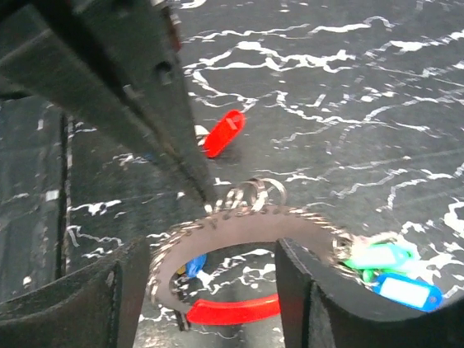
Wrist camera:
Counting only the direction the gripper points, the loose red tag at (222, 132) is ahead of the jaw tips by 159 mm.
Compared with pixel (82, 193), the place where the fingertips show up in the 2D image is lower.
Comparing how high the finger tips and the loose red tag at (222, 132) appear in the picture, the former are lower.
